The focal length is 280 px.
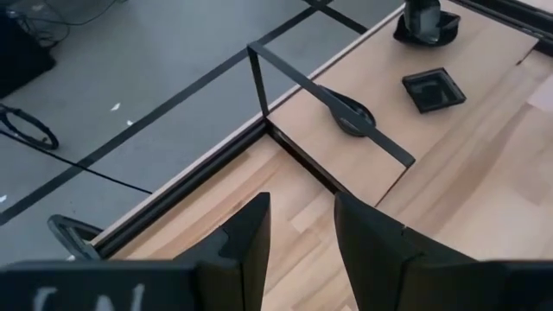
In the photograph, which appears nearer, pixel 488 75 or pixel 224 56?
pixel 488 75

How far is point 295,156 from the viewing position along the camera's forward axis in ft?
1.402

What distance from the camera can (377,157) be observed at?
1.200 feet

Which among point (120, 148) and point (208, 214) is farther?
point (120, 148)

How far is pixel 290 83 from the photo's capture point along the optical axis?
1.587 meters

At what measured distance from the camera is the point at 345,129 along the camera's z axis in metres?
0.376

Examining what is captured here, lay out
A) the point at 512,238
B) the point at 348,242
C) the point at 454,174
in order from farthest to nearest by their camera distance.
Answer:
1. the point at 454,174
2. the point at 512,238
3. the point at 348,242

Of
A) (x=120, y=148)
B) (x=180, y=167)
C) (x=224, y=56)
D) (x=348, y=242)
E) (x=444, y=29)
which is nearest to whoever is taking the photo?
(x=348, y=242)

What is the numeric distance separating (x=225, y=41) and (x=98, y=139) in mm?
967

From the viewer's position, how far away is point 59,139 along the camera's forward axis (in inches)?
61.47

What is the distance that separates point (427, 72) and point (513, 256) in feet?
0.853

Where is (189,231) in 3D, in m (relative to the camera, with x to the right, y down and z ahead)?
(-0.124, 0.103, 0.390)

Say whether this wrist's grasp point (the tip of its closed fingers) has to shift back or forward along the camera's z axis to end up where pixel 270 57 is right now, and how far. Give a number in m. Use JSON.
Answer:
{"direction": "forward", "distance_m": 0.175}

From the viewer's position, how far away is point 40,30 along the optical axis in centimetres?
201.7

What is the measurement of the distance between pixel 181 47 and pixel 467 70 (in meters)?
1.790

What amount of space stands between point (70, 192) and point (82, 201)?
3.86 inches

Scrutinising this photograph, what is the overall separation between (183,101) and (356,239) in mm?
1657

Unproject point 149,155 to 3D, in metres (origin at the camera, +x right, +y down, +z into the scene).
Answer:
(-0.673, -0.013, 1.448)

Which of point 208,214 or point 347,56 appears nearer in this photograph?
point 208,214

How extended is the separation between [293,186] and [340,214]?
31.2 centimetres

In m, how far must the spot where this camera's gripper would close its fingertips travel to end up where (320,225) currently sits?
0.280

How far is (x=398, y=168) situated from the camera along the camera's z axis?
35.7cm

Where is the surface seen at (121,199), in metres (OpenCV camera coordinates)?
(-0.761, 0.201, 1.346)

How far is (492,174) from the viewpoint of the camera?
38.7 cm

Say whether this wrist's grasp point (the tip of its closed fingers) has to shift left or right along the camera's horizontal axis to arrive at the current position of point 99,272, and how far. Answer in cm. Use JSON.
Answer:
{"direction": "left", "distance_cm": 3.2}

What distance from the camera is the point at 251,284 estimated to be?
0.224 ft

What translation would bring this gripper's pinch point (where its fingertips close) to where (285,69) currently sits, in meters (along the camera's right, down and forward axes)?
(-0.003, -0.106, 0.164)
